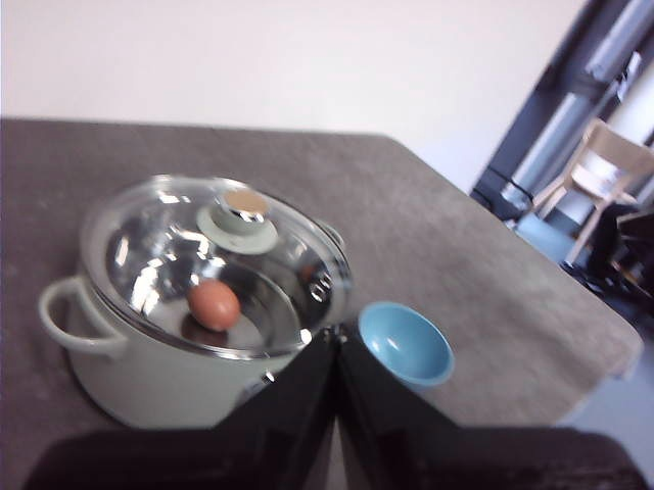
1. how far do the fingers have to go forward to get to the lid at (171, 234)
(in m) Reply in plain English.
The gripper's remaining advance to be level with the lid is 0.322 meters.
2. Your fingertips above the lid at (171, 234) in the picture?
No.
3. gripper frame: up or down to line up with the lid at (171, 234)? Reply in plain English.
For pointing at the lid at (171, 234), the required vertical shift in the gripper's frame is down.
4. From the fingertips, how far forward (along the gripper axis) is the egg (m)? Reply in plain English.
Along the tool axis, the egg sits beyond the tool tip by 0.305 meters.
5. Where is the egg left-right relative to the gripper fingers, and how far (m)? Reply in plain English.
The horizontal offset in the image from the tool tip to the egg is 0.121 meters to the left.
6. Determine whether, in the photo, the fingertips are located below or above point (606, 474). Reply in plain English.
In the photo, the fingertips are above point (606, 474).
